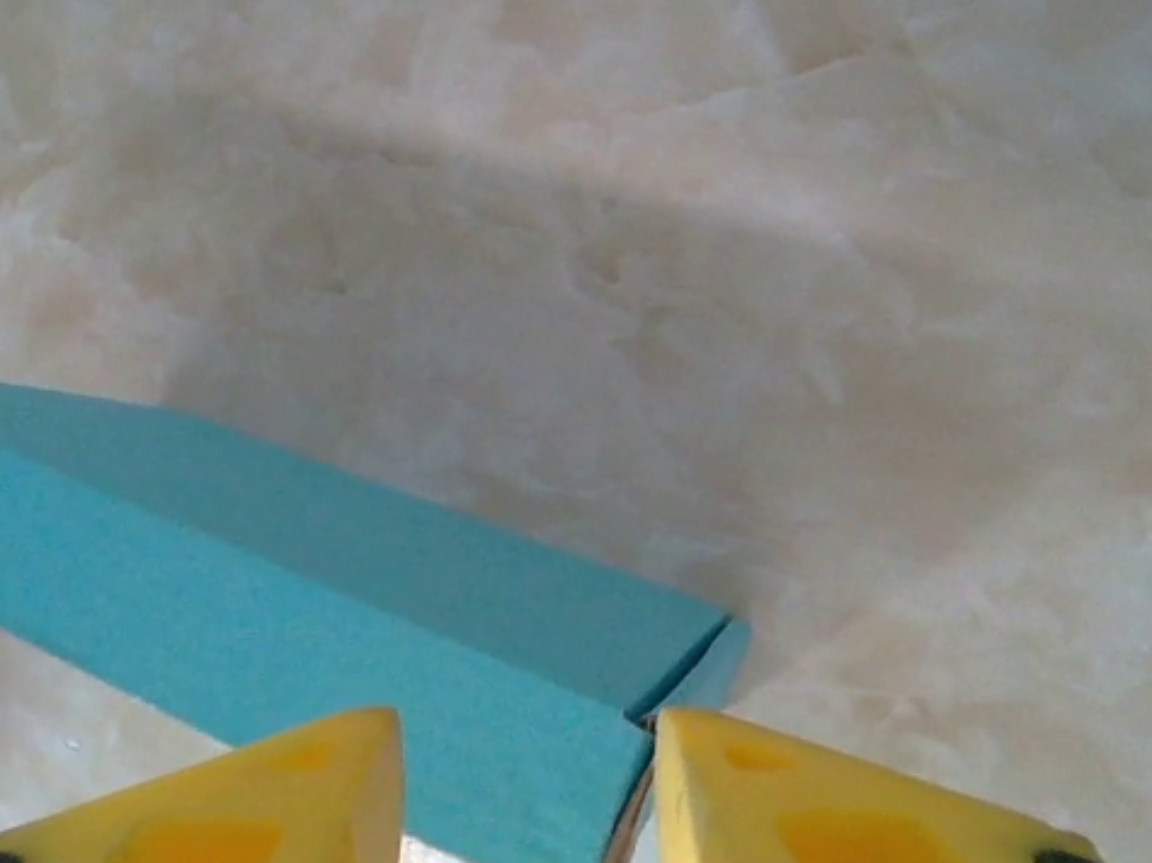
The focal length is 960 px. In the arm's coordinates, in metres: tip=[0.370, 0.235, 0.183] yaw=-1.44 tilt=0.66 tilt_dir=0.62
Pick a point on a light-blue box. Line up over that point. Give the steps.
Light-blue box: pixel (246, 585)
Spot straight below the gripper: (741, 602)
Error right in the picture ~ -0.064 m
Error up in the picture ~ 0.011 m
Picture right, in the arm's axes = (cos(yaw), sin(yaw)) = (cos(-1.44), sin(-1.44)) = (0.130, -0.991)
Picture up, in the arm's axes = (-sin(yaw), cos(yaw)) = (0.991, 0.130)
Move = error right * picture right + error up * picture up = -0.064 * (0.130, -0.991) + 0.011 * (0.991, 0.130) = (0.003, 0.065) m
New position = tip + move = (0.370, 0.235) + (0.003, 0.065) = (0.373, 0.300) m
Distance to move = sqrt(0.003**2 + 0.065**2) = 0.065 m
Lined up before moving (within 0.02 m)? 0.065 >= 0.02, so no
